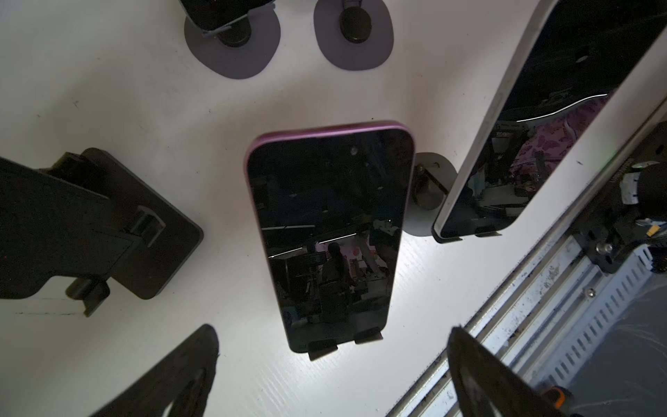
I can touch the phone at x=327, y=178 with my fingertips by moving 2 mm to the left, 54 mm up and 30 mm forward.
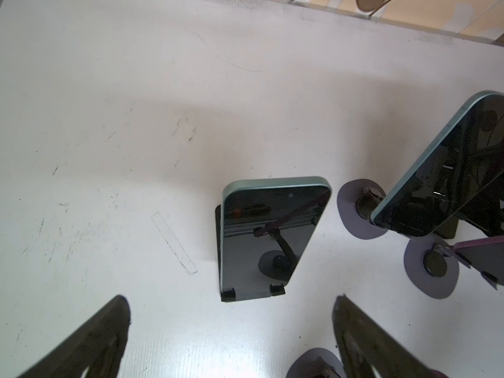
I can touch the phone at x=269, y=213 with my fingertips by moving 27 mm to the right, 2 mm up and 68 mm forward.
